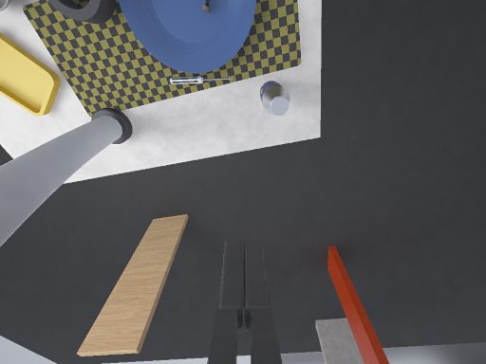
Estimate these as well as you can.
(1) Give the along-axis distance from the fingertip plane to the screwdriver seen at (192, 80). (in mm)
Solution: Around 427 mm.
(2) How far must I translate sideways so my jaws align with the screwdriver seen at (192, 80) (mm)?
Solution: Left 111 mm.
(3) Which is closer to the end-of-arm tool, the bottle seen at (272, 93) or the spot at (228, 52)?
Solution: The bottle seen at (272, 93).
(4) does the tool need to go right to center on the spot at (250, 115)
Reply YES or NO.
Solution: YES.
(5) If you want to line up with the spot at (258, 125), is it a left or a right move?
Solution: Right.
